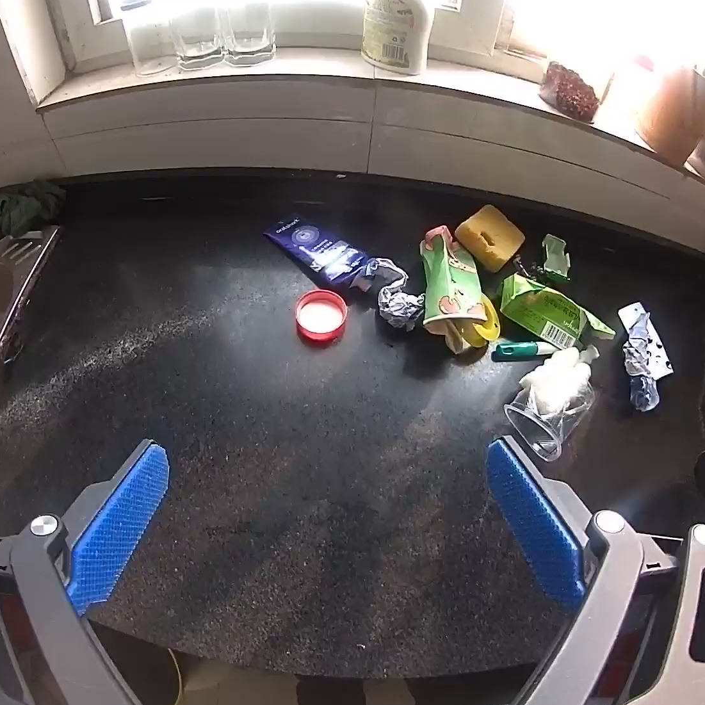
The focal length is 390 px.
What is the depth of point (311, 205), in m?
0.492
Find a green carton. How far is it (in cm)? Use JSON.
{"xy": [536, 307], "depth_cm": 37.5}
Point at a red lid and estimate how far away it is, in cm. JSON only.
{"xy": [319, 312], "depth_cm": 40.4}
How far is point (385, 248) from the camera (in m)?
0.456
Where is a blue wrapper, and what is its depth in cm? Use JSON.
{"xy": [323, 251], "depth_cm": 43.0}
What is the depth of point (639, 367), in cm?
34.3
